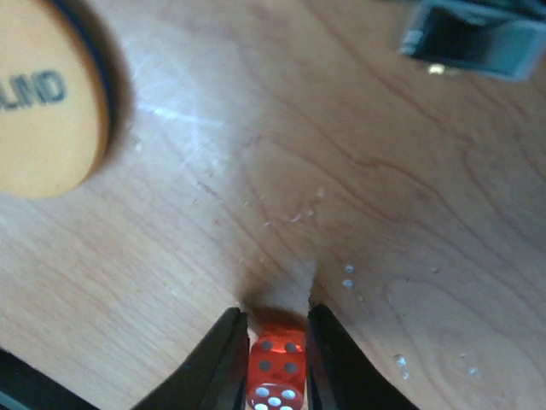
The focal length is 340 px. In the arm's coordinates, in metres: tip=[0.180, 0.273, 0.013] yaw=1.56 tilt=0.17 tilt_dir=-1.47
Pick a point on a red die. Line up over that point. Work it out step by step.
Red die: at (277, 369)
Spot straight below the gripper: (277, 323)
Error right in the picture ≈ 0.003 m
Error up in the picture ≈ -0.003 m
Picture right, in the arm's axes = (cos(yaw), sin(yaw)) = (cos(1.56), sin(1.56)) = (0.011, 1.000)
Picture up, in the arm's axes = (-sin(yaw), cos(yaw)) = (-1.000, 0.011)
Move = error right × picture right + error up × picture up = 0.003 × (0.011, 1.000) + (-0.003) × (-1.000, 0.011) = (0.003, 0.003) m
Goal = tip + move = (0.180, 0.273) + (0.003, 0.003) = (0.183, 0.276) m
Distance to move = √(0.003² + 0.003²) = 0.004 m
Lined up before the move (within 0.02 m)? 0.004 < 0.02, so yes
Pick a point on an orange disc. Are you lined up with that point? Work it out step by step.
Orange disc: at (54, 96)
Spot straight below the gripper: (277, 323)
Error right in the picture ≈ -0.045 m
Error up in the picture ≈ 0.063 m
Picture right, in the arm's axes = (cos(yaw), sin(yaw)) = (cos(1.56), sin(1.56)) = (0.011, 1.000)
Picture up, in the arm's axes = (-sin(yaw), cos(yaw)) = (-1.000, 0.011)
Move = error right × picture right + error up × picture up = -0.045 × (0.011, 1.000) + 0.063 × (-1.000, 0.011) = (-0.063, -0.044) m
Goal = tip + move = (0.180, 0.273) + (-0.063, -0.044) = (0.117, 0.229) m
Distance to move = √((-0.063)² + (-0.044)²) = 0.077 m
Lined up (within 0.02 m)? 0.077 ≥ 0.02, so no
